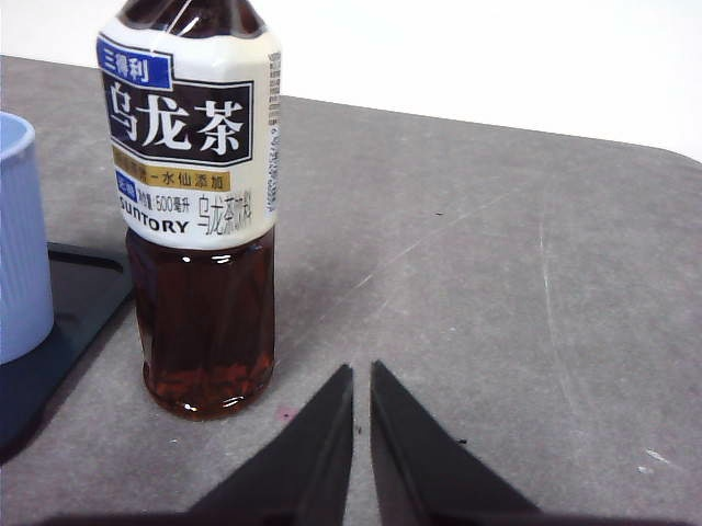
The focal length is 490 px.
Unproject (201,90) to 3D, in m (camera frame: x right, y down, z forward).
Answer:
(-0.049, -0.053, 0.154)

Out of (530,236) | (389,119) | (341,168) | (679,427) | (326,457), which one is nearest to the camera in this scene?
(326,457)

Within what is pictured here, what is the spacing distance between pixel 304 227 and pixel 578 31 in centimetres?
45.9

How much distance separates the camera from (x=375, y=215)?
43.3 cm

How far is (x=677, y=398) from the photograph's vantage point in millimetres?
295

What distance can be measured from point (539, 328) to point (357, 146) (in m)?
0.314

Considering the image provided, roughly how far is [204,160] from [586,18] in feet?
1.991

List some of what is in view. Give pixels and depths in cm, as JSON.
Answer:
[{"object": "dark bottle", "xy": [203, 219], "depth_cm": 17.9}, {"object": "blue cup", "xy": [17, 242], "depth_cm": 22.2}]

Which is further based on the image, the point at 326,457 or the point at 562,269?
the point at 562,269

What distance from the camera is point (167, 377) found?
0.227 meters

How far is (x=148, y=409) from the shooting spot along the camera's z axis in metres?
0.241

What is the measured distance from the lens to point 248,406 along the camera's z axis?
250mm

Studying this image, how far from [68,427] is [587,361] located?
0.289 m

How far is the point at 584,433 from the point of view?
0.263m

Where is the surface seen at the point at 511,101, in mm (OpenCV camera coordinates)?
(204, -215, 666)

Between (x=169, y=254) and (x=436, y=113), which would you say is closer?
(x=169, y=254)

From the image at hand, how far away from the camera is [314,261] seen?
1.192ft

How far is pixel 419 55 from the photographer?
2.087 feet
